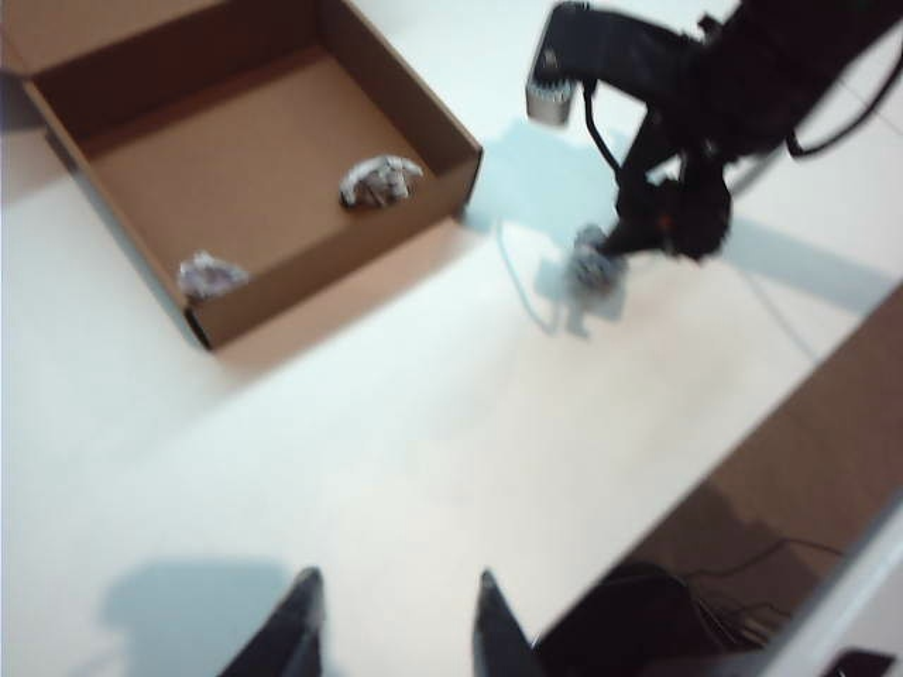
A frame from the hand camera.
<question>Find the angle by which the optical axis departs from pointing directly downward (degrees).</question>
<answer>approx. 24°</answer>
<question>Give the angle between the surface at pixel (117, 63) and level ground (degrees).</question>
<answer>approx. 86°</answer>
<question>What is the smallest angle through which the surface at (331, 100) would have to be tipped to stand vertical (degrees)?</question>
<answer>approx. 89°</answer>
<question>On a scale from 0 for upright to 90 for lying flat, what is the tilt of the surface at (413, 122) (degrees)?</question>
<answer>approx. 1°</answer>
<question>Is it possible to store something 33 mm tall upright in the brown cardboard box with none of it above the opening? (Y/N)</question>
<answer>Y</answer>
